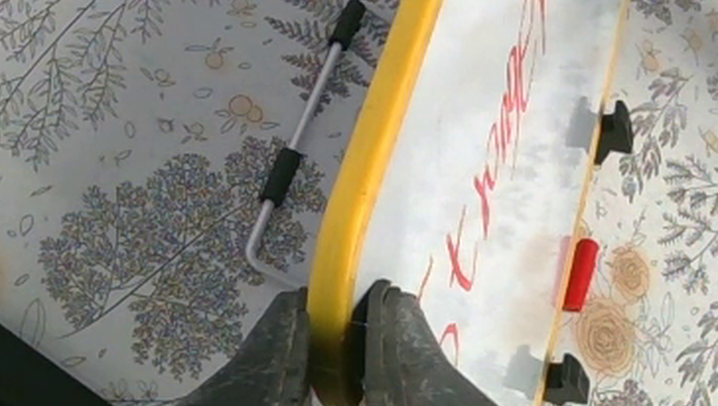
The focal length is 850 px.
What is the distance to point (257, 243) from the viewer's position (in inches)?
14.69

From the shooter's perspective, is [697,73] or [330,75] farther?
[697,73]

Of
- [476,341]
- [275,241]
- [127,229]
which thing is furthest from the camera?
[275,241]

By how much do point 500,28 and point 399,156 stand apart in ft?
0.247

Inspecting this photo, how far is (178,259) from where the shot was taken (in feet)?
1.170

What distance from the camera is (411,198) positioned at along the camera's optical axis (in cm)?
15.8

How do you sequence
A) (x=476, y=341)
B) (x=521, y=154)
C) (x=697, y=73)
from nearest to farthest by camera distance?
(x=476, y=341), (x=521, y=154), (x=697, y=73)

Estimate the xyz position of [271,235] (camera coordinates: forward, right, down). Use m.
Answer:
(0.378, -0.039, 0.015)

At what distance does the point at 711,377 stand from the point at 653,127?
0.486ft

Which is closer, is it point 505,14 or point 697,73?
point 505,14

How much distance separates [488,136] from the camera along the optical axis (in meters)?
0.211

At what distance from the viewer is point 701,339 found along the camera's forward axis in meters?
0.474

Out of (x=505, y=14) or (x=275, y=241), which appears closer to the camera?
(x=505, y=14)

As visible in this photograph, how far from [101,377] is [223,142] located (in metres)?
0.115

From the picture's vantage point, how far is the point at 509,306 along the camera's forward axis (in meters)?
0.278

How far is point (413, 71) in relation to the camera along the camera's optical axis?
14.3 centimetres

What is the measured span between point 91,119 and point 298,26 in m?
0.114

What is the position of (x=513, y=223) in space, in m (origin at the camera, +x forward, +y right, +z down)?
(0.264, 0.048, 0.006)

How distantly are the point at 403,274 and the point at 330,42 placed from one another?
27.8cm

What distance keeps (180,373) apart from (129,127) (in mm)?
107

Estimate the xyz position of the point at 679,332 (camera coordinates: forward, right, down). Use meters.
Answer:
(0.469, 0.178, 0.072)

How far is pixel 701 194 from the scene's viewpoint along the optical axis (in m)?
0.507

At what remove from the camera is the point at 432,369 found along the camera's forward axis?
10.1cm
